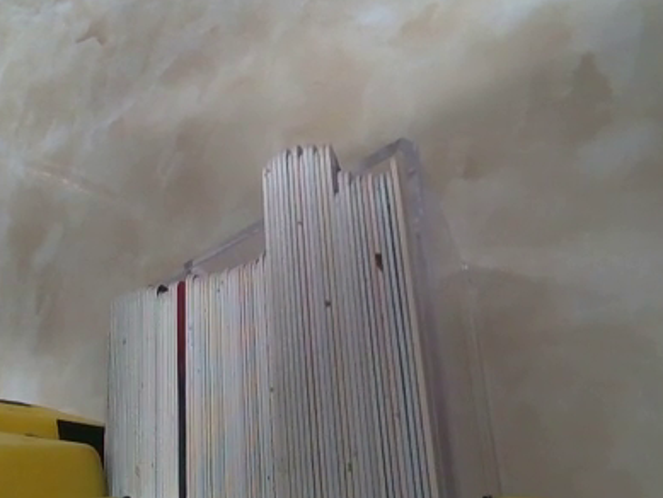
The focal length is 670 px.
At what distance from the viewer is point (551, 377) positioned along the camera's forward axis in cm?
15.0

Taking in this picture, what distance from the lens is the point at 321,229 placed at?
0.307 ft

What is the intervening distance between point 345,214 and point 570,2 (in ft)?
0.374

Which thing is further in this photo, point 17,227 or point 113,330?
point 17,227

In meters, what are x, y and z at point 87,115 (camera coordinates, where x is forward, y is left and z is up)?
(0.303, 0.111, 0.061)

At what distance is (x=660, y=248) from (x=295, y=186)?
0.289 feet

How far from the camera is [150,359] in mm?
145

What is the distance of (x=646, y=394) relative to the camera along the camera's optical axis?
138mm

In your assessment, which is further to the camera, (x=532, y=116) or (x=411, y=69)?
(x=411, y=69)

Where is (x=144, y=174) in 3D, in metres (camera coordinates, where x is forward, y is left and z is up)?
(0.265, 0.075, 0.029)

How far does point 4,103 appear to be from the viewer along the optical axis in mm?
363

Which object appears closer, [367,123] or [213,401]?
[213,401]

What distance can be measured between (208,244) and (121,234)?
0.172 feet

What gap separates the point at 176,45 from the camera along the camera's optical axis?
10.78 inches

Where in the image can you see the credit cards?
[304, 425]

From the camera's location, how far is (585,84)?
16.5cm

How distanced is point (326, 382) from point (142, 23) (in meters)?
0.252

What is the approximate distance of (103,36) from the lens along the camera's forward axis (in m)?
0.313
